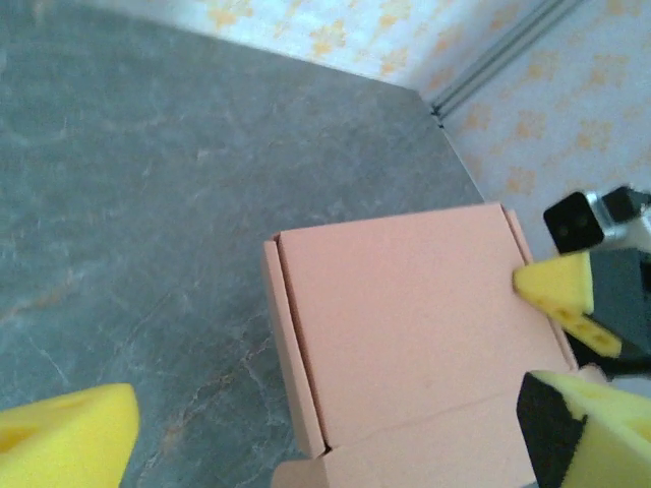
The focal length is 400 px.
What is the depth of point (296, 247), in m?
0.198
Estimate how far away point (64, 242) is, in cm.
23.1
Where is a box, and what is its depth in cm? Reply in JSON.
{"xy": [408, 340], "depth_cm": 19.5}
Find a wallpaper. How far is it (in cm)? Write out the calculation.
Pixel: (559, 126)
Edge pixels: (527, 51), (641, 187)
Size in pixels = √((641 − 527)² + (187 − 51)²) = 177 px
Real size ≈ 27.8 cm
Distance = focal length × real size / size in pixels = 400 × 27.8 / 177 = 62.8 cm
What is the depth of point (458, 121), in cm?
75.1
